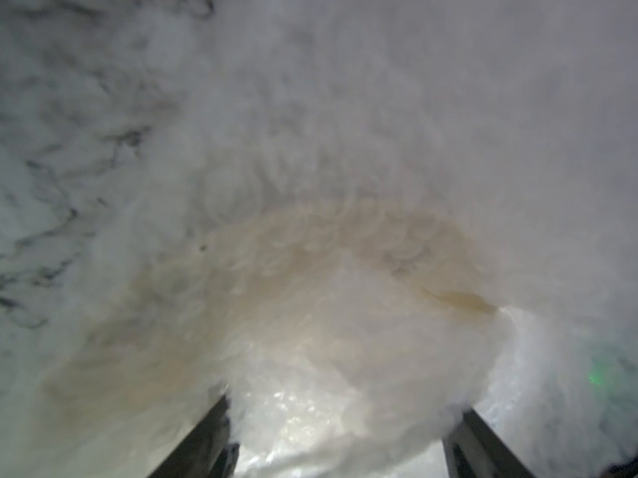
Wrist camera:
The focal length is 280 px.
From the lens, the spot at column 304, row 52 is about 57 millimeters away.
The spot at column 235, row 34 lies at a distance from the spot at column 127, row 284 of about 57 millimeters.
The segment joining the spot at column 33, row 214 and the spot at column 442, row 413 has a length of 107 millimeters.
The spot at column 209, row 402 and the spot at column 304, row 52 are 100 millimeters apart.
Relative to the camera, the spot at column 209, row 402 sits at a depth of 94 millimeters.
